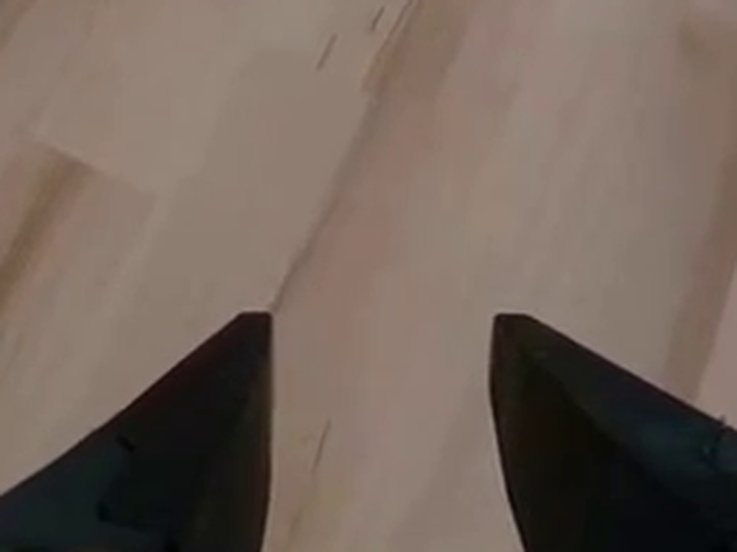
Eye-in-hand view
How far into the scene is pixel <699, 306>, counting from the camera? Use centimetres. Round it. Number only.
32
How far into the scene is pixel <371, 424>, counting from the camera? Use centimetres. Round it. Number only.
28
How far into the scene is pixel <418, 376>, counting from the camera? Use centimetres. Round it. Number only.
29
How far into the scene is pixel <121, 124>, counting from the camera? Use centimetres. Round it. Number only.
28
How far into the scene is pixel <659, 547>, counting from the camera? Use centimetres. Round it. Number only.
7
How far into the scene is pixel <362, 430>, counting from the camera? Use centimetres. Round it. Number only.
28
